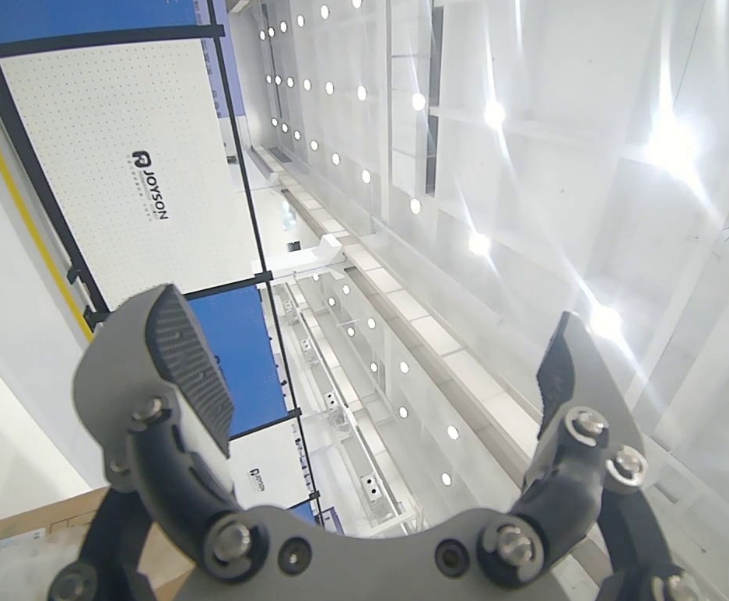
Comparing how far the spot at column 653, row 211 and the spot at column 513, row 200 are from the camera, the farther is the spot at column 513, row 200.
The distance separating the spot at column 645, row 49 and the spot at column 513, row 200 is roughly two hundred four centimetres.
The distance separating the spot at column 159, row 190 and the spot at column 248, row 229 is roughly fifty-four centimetres.
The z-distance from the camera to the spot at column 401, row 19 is five hundred thirteen centimetres.
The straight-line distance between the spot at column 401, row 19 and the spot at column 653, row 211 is four hundred twenty-three centimetres.
